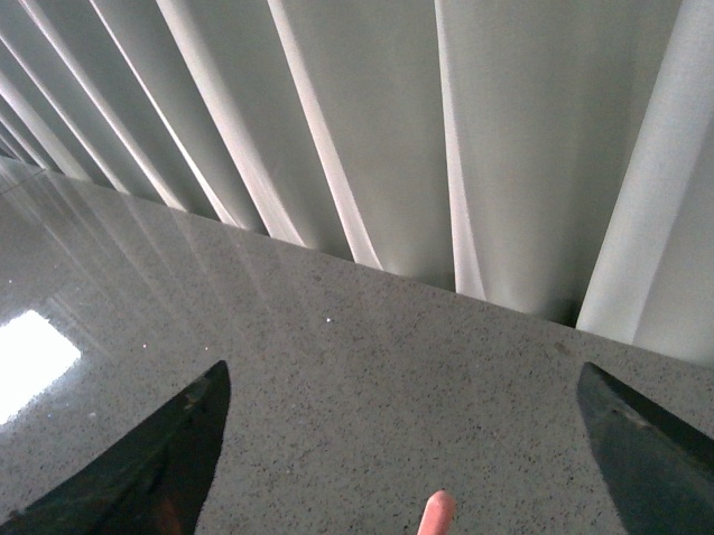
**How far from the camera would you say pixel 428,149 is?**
0.402 metres

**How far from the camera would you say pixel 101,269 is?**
0.695 metres

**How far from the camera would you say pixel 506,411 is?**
0.364 metres

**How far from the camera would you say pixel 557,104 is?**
0.303 metres

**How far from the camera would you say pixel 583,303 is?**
0.408 metres

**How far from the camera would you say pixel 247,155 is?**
0.511 metres

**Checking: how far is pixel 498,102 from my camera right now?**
0.295 metres

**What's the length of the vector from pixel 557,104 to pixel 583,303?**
0.193 metres

